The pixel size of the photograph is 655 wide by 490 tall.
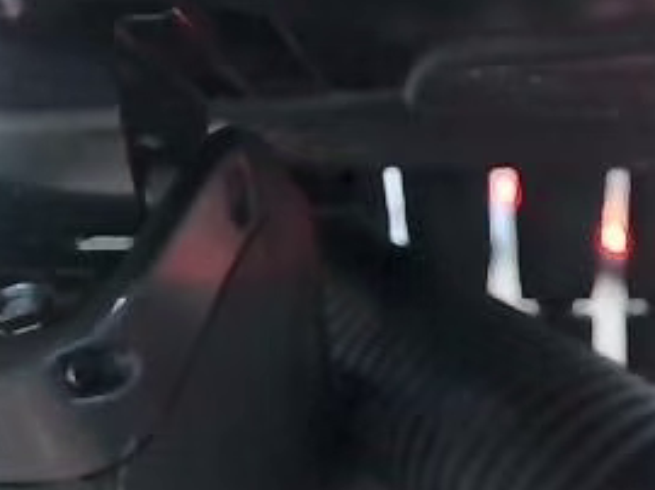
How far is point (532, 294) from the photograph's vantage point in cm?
12.5

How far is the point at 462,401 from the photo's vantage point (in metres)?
0.078

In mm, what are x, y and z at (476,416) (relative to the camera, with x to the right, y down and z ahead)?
(16, 18, 76)

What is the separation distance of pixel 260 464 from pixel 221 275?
0.72 inches

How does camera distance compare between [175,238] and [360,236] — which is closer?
[175,238]

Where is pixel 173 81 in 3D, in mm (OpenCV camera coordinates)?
(-12, -12, 66)

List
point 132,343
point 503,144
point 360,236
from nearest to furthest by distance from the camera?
point 132,343, point 503,144, point 360,236

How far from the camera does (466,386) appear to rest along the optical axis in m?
0.079

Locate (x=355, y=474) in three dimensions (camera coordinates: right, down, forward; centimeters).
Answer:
(0.3, 2.6, 8.2)

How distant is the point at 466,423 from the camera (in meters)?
0.076

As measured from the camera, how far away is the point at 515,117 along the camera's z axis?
0.071 meters

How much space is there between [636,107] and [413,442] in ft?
0.134

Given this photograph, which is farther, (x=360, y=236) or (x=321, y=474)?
(x=360, y=236)

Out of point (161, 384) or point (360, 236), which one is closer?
point (161, 384)

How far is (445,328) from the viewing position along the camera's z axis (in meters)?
0.087

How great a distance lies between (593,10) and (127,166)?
1.42 inches

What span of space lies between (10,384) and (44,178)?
0.053ft

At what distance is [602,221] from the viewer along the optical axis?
12.0 cm

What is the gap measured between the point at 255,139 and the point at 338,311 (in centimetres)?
3.2

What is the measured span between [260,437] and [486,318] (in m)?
0.033

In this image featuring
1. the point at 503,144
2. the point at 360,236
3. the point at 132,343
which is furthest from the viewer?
the point at 360,236

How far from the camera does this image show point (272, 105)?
0.075 metres

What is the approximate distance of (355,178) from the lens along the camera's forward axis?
117mm
